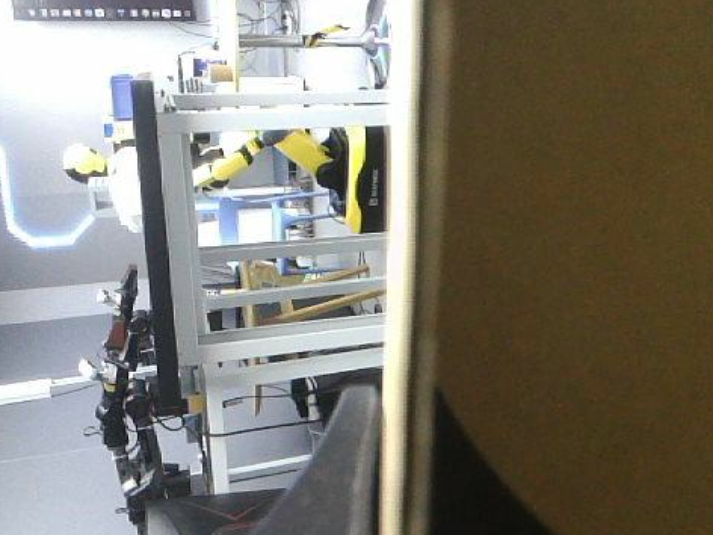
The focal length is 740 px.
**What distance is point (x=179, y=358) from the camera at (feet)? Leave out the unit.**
6.1

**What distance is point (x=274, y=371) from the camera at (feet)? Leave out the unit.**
6.6

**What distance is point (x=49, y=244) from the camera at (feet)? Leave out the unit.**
20.6

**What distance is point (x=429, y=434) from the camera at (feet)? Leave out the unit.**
0.3

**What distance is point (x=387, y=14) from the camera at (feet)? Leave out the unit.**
11.9

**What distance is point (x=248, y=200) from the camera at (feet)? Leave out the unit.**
17.3

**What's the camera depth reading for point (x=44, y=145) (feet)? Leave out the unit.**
19.8

